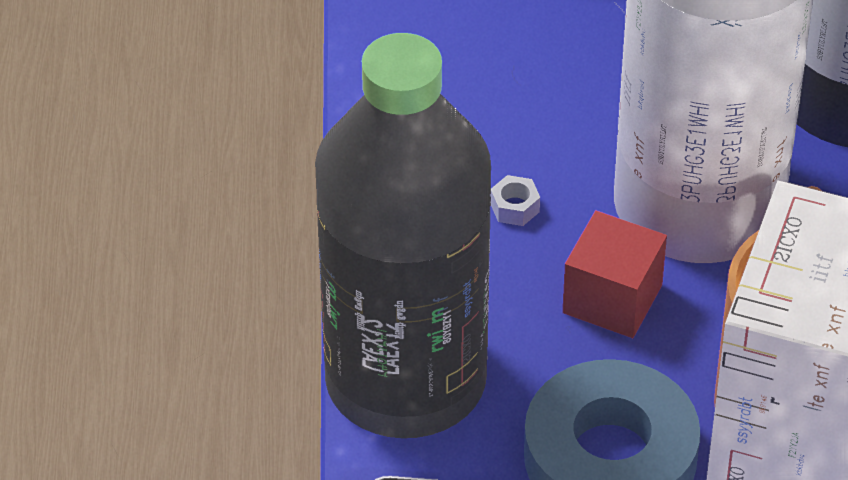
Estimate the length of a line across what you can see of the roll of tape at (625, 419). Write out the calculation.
Real span ~ 7.0 cm
Opposite edges: (526, 419), (698, 419)
Span in the image = 698 - 526 = 172 px
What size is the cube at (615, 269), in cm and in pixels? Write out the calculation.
Real span ~ 4.6 cm
Opposite edges: (595, 324), (632, 223)
Span in the image = sqrt((632 - 595)**2 + (324 - 223)**2) = 108 px
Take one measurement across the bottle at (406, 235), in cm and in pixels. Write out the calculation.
Real span ~ 6.7 cm
Opposite edges: (318, 235), (489, 235)
Span in the image = 489 - 318 = 171 px
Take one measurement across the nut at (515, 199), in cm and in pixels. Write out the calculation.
Real span ~ 2.2 cm
Opposite edges: (515, 177), (515, 224)
Span in the image = 224 - 177 = 47 px
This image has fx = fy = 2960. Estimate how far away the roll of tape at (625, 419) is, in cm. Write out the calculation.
Depth = focal length * real span / span in the image = 2960 * 7.0 / 172 = 120.5 cm
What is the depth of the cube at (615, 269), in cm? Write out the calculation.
Depth = focal length * real span / span in the image = 2960 * 4.6 / 108 = 126.1 cm
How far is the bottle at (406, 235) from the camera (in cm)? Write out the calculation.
Depth = focal length * real span / span in the image = 2960 * 6.7 / 171 = 116.0 cm
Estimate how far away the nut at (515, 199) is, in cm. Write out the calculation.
Depth = focal length * real span / span in the image = 2960 * 2.2 / 47 = 138.6 cm
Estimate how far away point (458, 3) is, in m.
1.393
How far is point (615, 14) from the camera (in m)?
1.388
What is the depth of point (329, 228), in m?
1.151
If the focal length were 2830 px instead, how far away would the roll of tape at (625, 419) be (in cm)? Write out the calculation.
Depth = focal length * real span / span in the image = 2830 * 7.0 / 172 = 115.2 cm
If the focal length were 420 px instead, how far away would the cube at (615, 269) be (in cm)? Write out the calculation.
Depth = focal length * real span / span in the image = 420 * 4.6 / 108 = 17.9 cm
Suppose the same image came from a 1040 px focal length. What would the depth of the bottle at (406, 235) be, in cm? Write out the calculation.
Depth = focal length * real span / span in the image = 1040 * 6.7 / 171 = 40.7 cm
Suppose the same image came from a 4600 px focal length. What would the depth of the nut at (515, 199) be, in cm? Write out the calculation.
Depth = focal length * real span / span in the image = 4600 * 2.2 / 47 = 215.3 cm
